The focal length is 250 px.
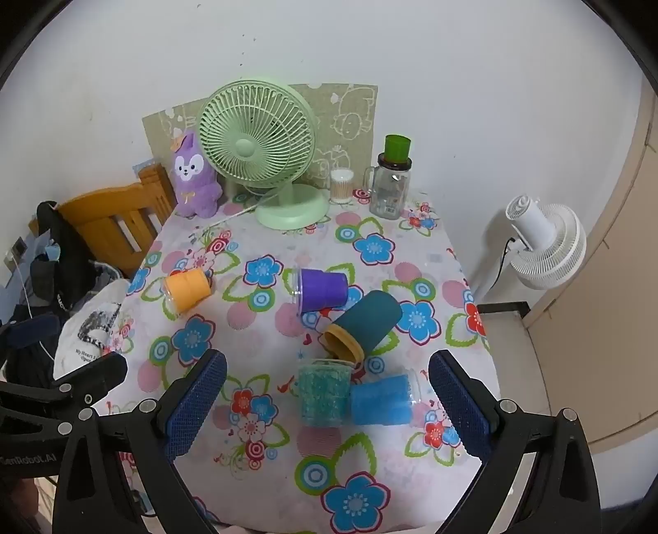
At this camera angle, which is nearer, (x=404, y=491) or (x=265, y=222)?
(x=404, y=491)

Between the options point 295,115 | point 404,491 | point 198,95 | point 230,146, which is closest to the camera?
point 404,491

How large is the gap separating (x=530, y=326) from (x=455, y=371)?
1532mm

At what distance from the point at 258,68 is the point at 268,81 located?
221 mm

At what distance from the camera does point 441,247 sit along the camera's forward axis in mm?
507

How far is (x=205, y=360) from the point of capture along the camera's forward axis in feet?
0.319

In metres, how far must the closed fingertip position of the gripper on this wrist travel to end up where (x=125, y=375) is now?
0.122

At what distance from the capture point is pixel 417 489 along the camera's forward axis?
23.1 cm

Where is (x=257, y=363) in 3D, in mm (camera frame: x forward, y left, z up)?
(354, 103, -123)

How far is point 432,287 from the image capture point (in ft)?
1.438

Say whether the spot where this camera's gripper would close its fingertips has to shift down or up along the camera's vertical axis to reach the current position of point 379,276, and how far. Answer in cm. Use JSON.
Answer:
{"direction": "up", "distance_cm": 4.5}

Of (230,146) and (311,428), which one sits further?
(230,146)

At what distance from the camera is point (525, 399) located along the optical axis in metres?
0.903

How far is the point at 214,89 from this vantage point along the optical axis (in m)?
0.420

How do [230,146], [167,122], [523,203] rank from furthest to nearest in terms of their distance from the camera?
[523,203] > [167,122] > [230,146]

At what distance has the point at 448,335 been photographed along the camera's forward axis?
376mm

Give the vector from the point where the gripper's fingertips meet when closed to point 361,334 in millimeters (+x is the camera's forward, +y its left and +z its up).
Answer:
(197, -44, -34)

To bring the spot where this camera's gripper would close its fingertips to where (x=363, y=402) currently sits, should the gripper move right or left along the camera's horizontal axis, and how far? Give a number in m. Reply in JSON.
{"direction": "right", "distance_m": 0.042}

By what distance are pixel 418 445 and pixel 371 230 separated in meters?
0.424

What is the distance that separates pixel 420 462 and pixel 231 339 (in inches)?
13.23

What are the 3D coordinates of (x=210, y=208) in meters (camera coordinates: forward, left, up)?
(0.572, 0.293, 0.184)

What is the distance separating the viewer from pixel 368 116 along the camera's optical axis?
0.499m

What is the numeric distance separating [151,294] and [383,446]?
50.3 centimetres

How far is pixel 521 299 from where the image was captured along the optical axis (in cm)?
113.9

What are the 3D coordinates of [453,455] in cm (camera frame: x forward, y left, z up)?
(25.5, -17.4, -24.1)

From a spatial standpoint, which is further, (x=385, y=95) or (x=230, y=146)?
(x=385, y=95)

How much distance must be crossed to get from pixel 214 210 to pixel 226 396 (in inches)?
18.04
